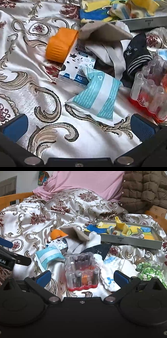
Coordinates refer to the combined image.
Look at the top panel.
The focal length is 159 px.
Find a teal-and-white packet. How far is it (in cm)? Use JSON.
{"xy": [96, 98], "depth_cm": 21.1}
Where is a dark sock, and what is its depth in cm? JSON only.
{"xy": [137, 56], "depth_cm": 28.8}
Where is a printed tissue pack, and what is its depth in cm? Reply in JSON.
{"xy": [75, 66], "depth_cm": 27.3}
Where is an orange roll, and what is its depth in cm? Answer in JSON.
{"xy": [61, 46], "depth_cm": 29.1}
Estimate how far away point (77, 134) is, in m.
0.186
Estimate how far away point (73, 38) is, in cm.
31.6
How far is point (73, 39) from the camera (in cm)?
31.5
